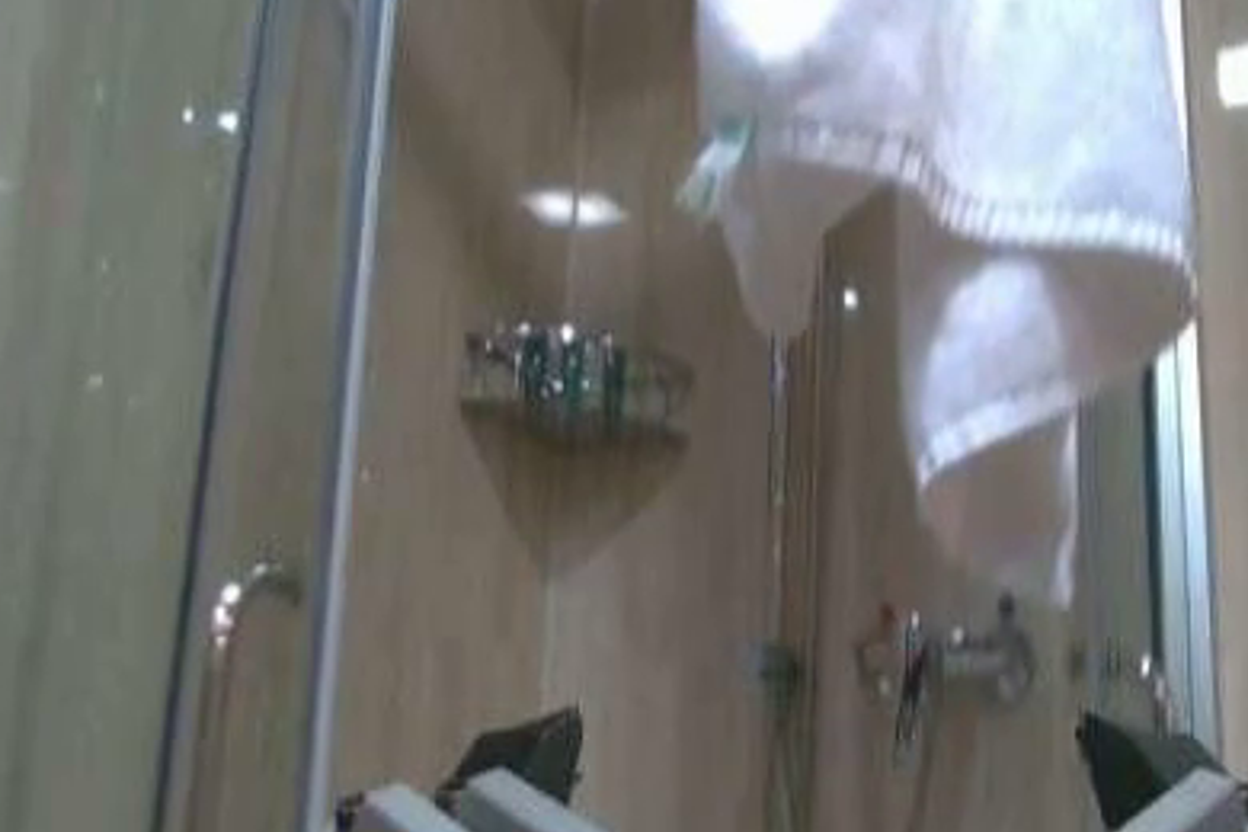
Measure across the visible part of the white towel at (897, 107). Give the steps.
True span ~ 25.3 cm
Edges: (705, 107), (1172, 107)
Apparent span = 1172 - 705 = 467 px
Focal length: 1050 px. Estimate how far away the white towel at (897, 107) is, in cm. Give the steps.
Distance = focal length * true span / apparent span = 1050 * 25.3 / 467 = 56.9 cm
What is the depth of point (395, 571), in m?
1.248
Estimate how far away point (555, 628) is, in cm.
148.0
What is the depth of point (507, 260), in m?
1.453
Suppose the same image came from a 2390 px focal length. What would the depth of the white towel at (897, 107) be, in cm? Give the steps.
Distance = focal length * true span / apparent span = 2390 * 25.3 / 467 = 129.5 cm
